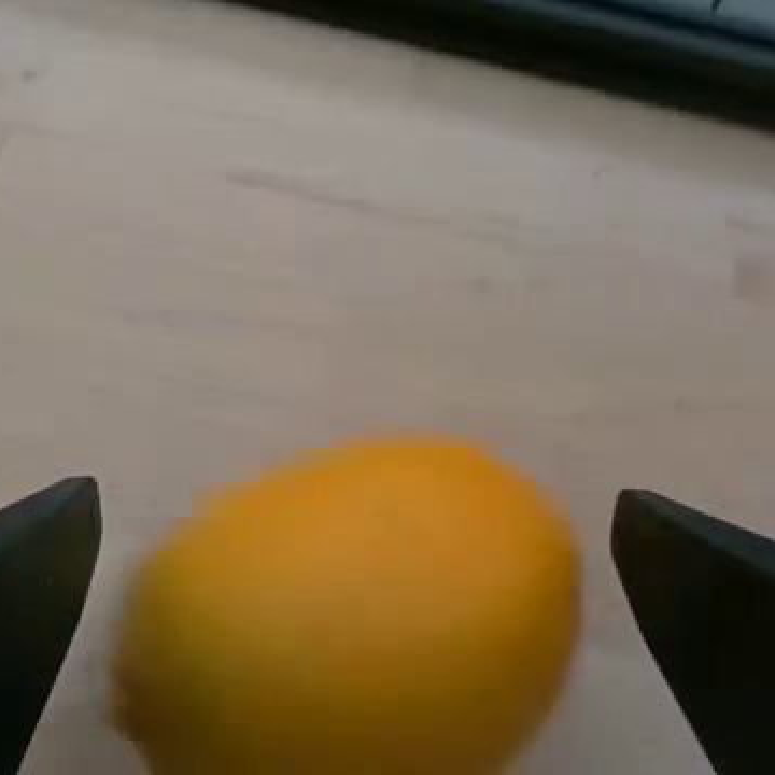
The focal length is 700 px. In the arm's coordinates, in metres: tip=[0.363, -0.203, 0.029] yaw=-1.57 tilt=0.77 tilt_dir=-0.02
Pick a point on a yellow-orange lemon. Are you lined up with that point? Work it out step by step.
Yellow-orange lemon: at (349, 603)
Going straight down, the gripper lands at: (363, 516)
Gap right in the image ≈ -0.003 m
Gap up in the image ≈ -0.014 m
Image right, in the arm's axes = (cos(yaw), sin(yaw)) = (cos(-1.57), sin(-1.57)) = (0.001, -1.000)
Image up, in the arm's axes = (-sin(yaw), cos(yaw)) = (1.000, 0.001)
Move = gap right * image right + gap up * image up = -0.003 * (0.001, -1.000) + (-0.014) * (1.000, 0.001) = (-0.014, 0.003) m
New position = tip + move = (0.363, -0.203) + (-0.014, 0.003) = (0.349, -0.200) m
Length of the move = sqrt((-0.014)^2 + 0.003^2) = 0.014 m
Lined up (within 0.02 m)? 0.014 < 0.02, so yes
